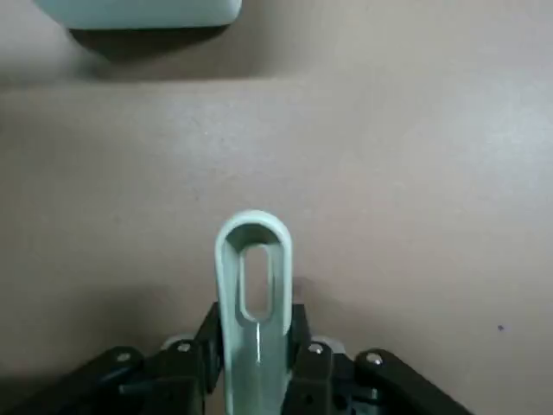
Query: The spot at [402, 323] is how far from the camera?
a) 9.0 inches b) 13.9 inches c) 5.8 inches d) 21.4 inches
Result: a)
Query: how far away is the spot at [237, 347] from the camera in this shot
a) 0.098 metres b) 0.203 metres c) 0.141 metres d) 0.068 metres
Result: c)
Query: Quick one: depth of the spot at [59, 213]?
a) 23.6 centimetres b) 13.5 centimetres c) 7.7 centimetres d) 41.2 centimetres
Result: a)
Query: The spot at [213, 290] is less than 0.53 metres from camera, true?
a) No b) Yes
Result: b)
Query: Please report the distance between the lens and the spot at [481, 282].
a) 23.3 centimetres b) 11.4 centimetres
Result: a)
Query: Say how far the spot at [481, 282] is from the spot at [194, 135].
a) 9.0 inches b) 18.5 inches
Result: a)
